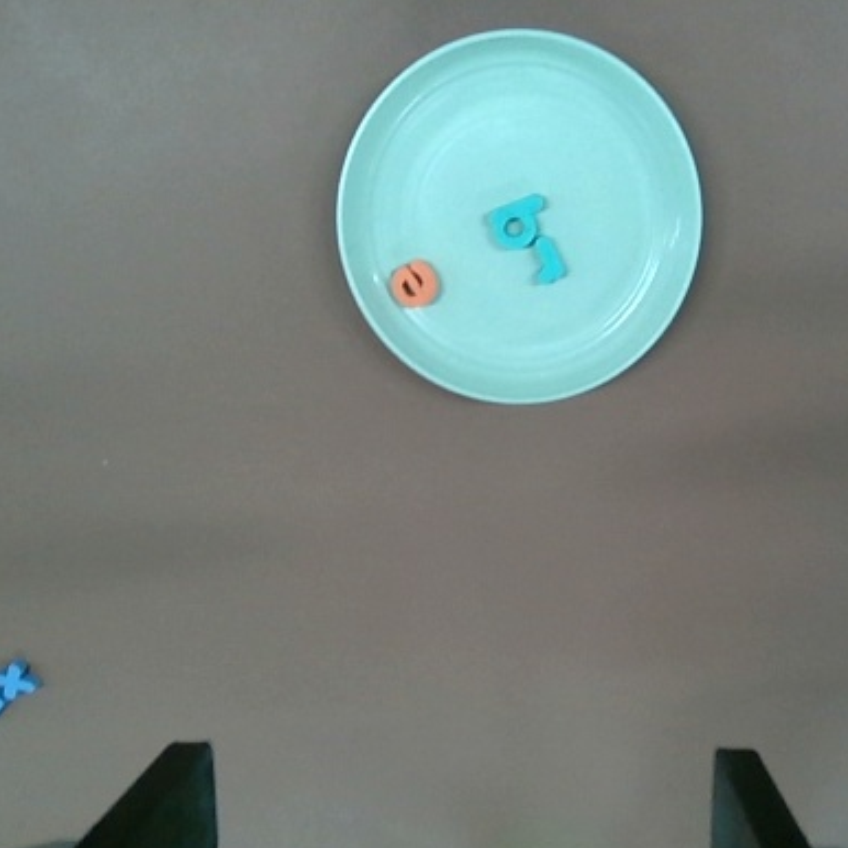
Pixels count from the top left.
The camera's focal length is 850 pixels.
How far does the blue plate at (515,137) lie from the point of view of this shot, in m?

0.465 m

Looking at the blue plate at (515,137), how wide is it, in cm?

19.8 cm

